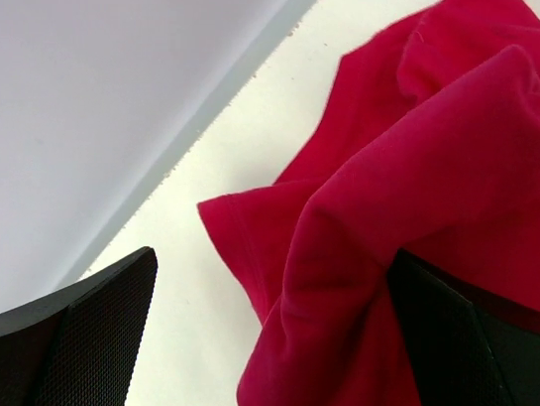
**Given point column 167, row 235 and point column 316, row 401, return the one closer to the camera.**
point column 316, row 401

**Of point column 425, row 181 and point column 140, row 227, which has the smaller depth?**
point column 425, row 181

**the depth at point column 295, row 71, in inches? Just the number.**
9.3

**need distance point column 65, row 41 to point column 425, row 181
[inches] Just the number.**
7.9

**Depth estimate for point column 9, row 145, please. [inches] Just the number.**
9.3

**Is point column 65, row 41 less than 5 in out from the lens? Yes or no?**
No.

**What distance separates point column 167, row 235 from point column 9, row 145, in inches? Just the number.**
4.3

